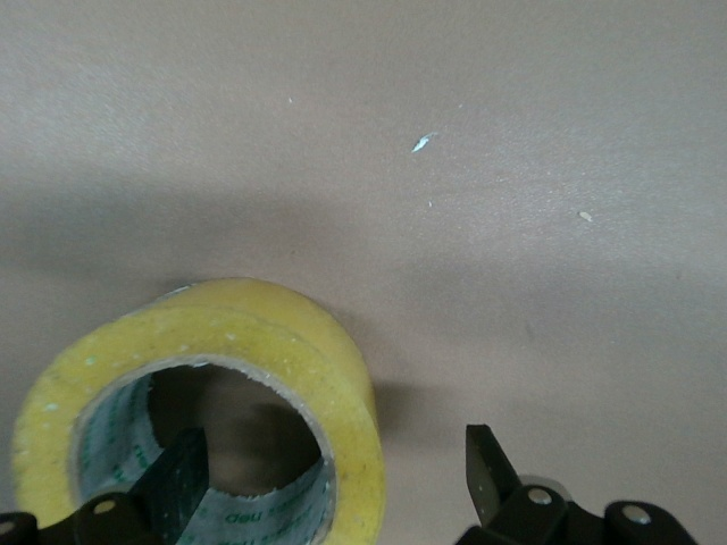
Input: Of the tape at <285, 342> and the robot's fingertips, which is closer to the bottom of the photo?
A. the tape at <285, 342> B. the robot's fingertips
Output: B.
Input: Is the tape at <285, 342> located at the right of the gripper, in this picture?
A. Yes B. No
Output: B.
